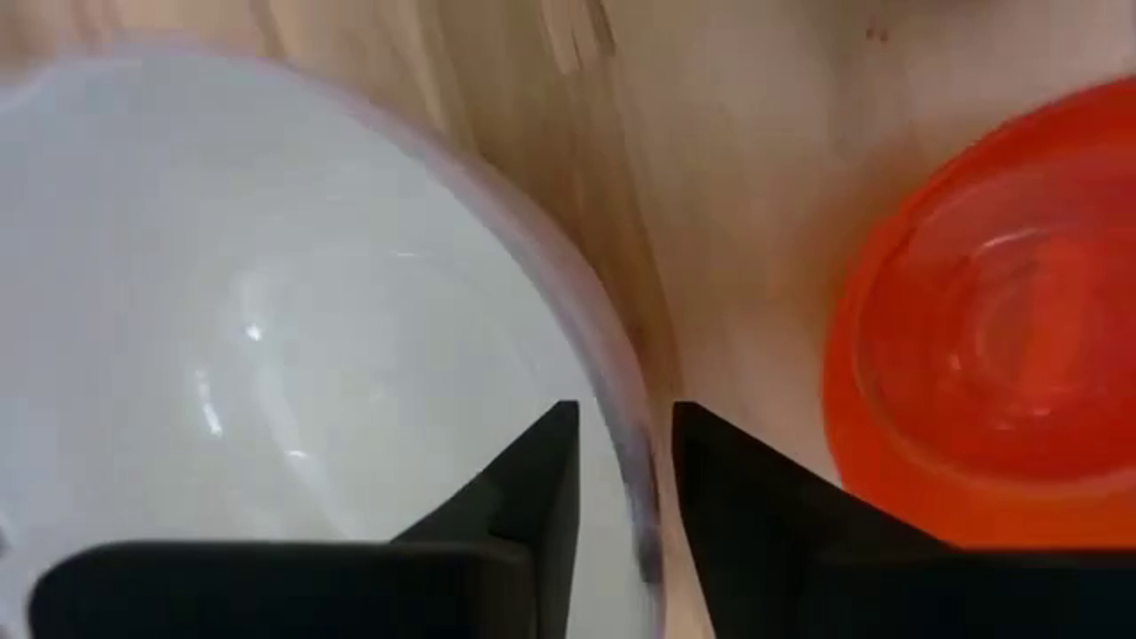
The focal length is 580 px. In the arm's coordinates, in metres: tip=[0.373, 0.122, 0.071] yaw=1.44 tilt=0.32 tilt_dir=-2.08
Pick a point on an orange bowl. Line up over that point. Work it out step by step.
Orange bowl: pixel (994, 357)
Where the gripper would land: (676, 330)
Gap right in the image ≈ 0.086 m
Gap up in the image ≈ -0.001 m
Image right, in the arm's axes = (cos(yaw), sin(yaw)) = (cos(1.44), sin(1.44)) = (0.130, 0.991)
Image up, in the arm's axes = (-sin(yaw), cos(yaw)) = (-0.991, 0.130)
Move = gap right × image right + gap up × image up = 0.086 × (0.130, 0.991) + (-0.001) × (-0.991, 0.130) = (0.012, 0.085) m
Goal = tip + move = (0.373, 0.122) + (0.012, 0.085) = (0.385, 0.207) m
Distance to move = √(0.012² + 0.085²) = 0.086 m
Lined up already (within 0.02 m)? 0.086 ≥ 0.02, so no
